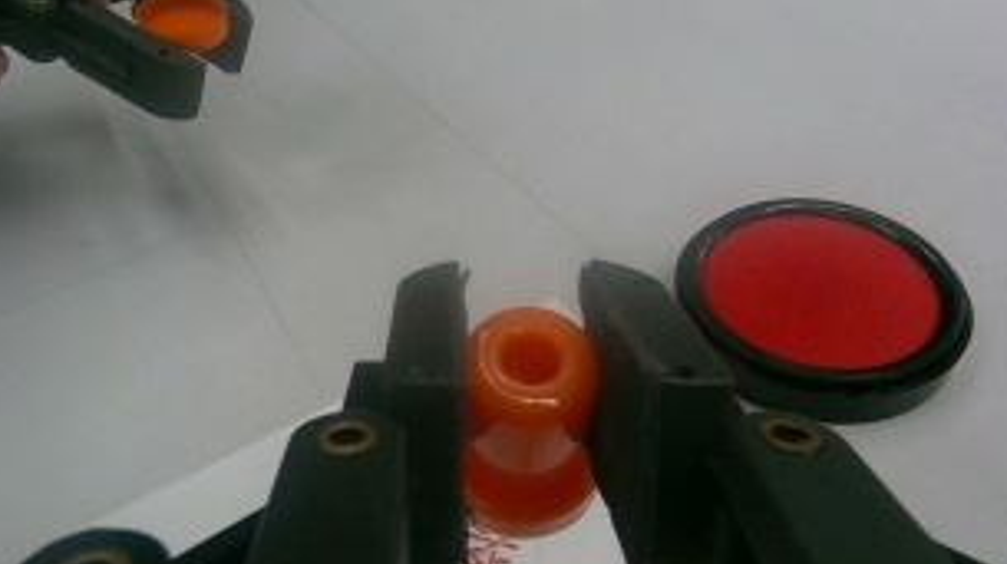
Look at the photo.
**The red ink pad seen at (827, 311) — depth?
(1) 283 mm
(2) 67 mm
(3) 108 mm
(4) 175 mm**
(4)

